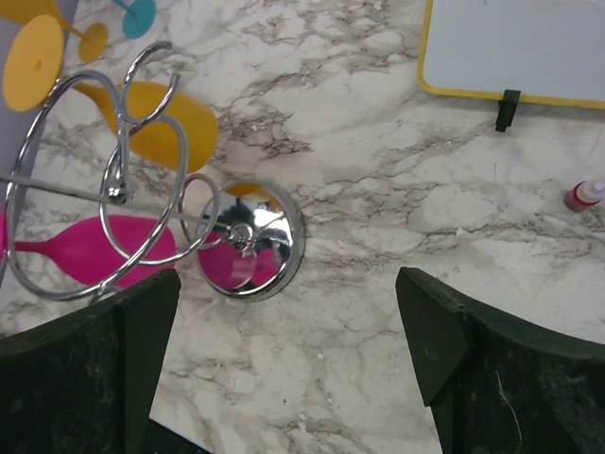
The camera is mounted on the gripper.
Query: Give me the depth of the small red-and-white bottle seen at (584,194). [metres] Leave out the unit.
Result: 0.285
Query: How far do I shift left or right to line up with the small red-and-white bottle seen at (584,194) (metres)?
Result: 0.226 to the right
